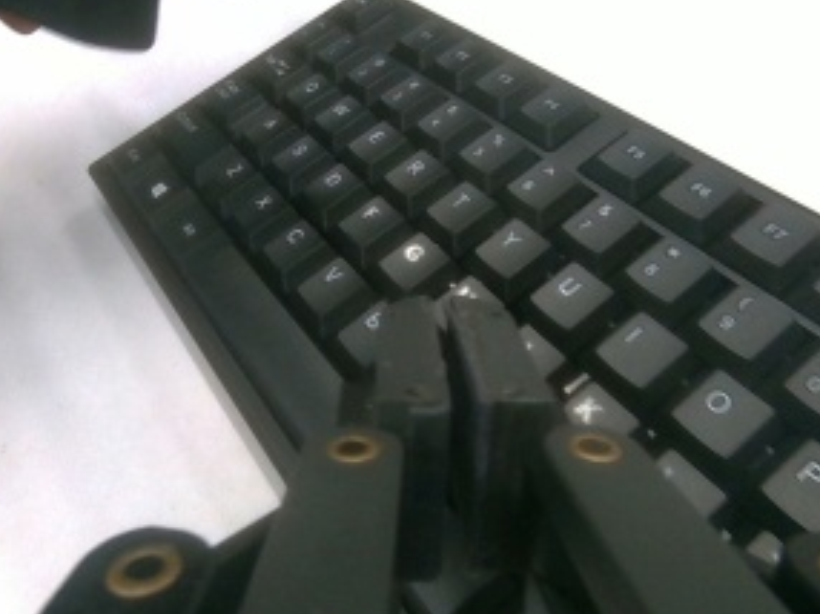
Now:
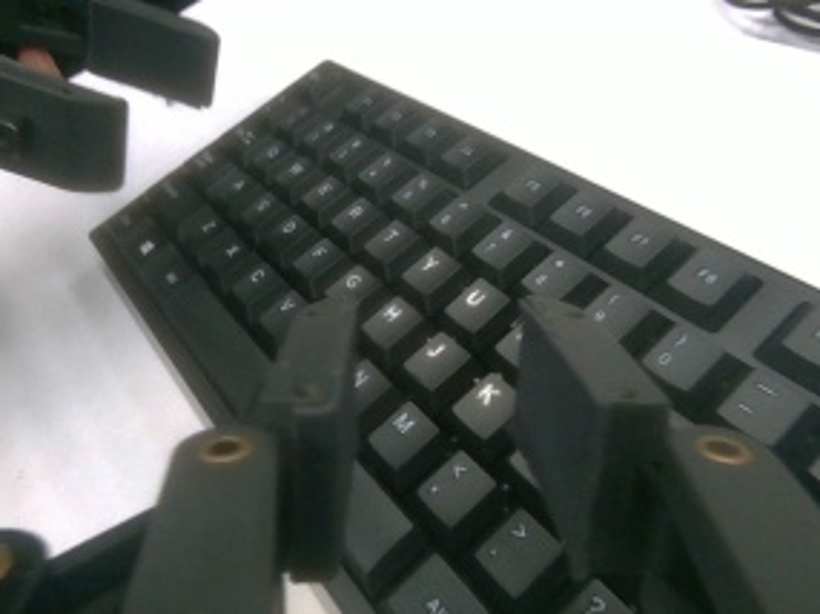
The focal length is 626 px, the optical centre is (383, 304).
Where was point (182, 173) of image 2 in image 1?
[200, 103]
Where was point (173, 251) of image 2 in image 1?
[191, 197]
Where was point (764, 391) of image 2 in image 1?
out of view
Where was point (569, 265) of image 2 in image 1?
[685, 255]
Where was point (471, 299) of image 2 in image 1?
[564, 288]
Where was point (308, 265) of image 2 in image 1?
[358, 228]
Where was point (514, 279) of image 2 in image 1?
[615, 267]
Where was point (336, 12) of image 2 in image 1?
out of view
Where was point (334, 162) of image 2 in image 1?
[386, 104]
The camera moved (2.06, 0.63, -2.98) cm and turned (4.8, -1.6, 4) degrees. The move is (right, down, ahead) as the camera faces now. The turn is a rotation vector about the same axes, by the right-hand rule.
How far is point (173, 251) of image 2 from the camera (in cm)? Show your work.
Same point in image 1: (191, 197)
Lens distortion: small
Corrected for the turn = (191, 197) rotated by (-4.8, 1.6, -4) degrees = (207, 264)
Parallax in x = 207 - 173 = 34 px
Pixels from centre = 207 - 383 = -176 px
Depth = (focal length * move right - pixels from centre * move ahead) / parallax = (626 * 2.06 - (-176) * (-2.98)) / 34 = (1289.56 - 524.48) / 34 = 765.08 / 34 = 22.5 cm
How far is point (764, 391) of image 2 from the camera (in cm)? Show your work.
Same point in image 1: out of view, so can't triangulate
Estimated depth: about 12.9 cm
